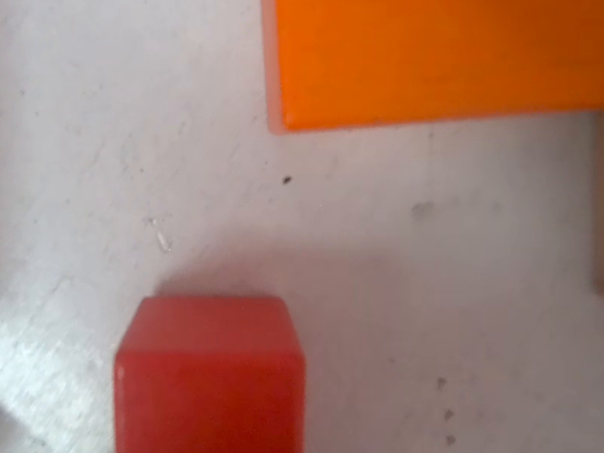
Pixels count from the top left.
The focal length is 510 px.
> From the camera's viewpoint, is the spot at pixel (x=342, y=411) closer in than the gripped red brick at (x=211, y=419)?
No.
> Depth of the spot at pixel (x=174, y=174) from the viewer? Use cm.
9.8
> the spot at pixel (x=344, y=50) further than 5 cm from cam
Yes.
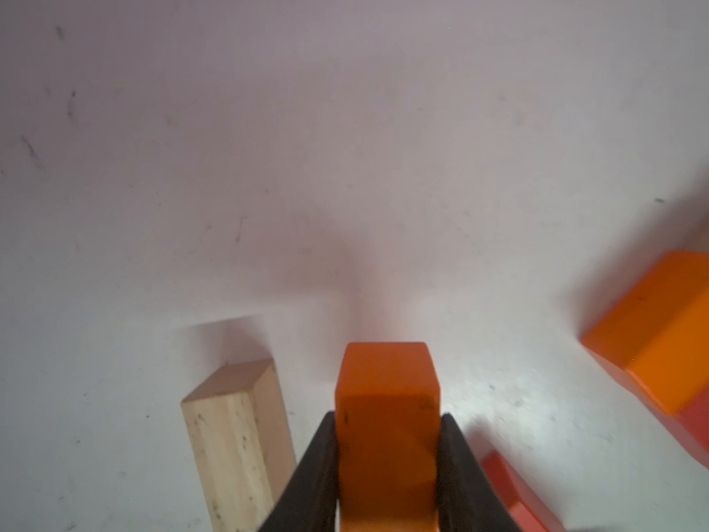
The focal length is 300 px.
> From the camera's viewpoint, is the orange brick at (x=387, y=373) closer in than the plain wooden brick at (x=234, y=442)?
Yes.
> Depth of the spot at pixel (x=420, y=438) from the viewer? Use cm.
7.6
> the spot at pixel (x=485, y=169) further than 5.9 cm from cam
Yes.
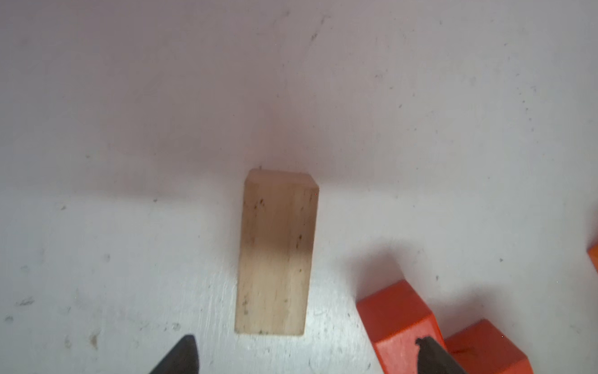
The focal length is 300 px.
> From the camera's viewpoint, is the plain wood brick at (x=275, y=251) closer in than the spot at pixel (x=500, y=111)?
Yes.
> Depth of the red brick at (x=398, y=338) from the viewer? Use cm.
13.2
> the spot at pixel (x=507, y=90) further than 10 cm from cam
Yes.
